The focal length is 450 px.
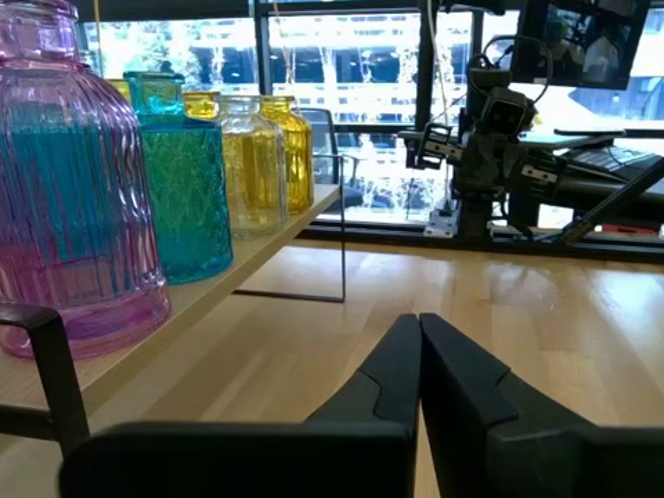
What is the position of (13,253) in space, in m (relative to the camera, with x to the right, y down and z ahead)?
(-0.139, 0.002, 0.208)

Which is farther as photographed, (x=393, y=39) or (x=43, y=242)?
(x=393, y=39)

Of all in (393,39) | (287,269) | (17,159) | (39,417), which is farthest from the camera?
(393,39)

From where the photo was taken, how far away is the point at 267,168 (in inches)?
13.70

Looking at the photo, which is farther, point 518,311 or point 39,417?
point 518,311

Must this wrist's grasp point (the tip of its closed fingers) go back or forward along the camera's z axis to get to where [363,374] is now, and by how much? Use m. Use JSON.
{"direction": "back", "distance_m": 0.035}

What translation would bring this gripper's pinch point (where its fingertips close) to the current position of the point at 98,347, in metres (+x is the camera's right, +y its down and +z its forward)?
(-0.124, 0.024, 0.101)

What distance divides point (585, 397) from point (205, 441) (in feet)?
1.375

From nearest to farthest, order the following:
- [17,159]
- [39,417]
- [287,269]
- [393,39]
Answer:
1. [39,417]
2. [17,159]
3. [287,269]
4. [393,39]

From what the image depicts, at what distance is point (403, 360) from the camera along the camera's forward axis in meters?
0.077

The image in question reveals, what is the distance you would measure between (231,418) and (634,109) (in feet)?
6.716

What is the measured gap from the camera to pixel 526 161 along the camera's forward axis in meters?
0.556

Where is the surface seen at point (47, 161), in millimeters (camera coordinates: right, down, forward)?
(-119, -37, 200)

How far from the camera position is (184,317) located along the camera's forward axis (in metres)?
0.240

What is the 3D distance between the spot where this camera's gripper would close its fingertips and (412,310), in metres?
0.439

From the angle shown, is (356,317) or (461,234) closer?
(356,317)

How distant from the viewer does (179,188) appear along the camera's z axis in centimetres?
26.4

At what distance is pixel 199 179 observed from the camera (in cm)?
26.7

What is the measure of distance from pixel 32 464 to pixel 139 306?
0.205 metres

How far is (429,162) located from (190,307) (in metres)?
0.412

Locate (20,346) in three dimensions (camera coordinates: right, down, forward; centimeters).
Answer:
(-12.4, 3.9, 18.9)

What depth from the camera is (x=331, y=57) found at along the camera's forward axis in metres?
1.965

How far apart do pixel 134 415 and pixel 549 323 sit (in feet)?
1.409

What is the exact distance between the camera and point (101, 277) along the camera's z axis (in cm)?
21.3

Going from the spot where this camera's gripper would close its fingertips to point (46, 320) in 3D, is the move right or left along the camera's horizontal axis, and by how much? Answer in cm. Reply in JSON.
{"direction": "left", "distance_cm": 12.3}

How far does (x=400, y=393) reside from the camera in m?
0.065

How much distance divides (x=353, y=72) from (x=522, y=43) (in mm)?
1335
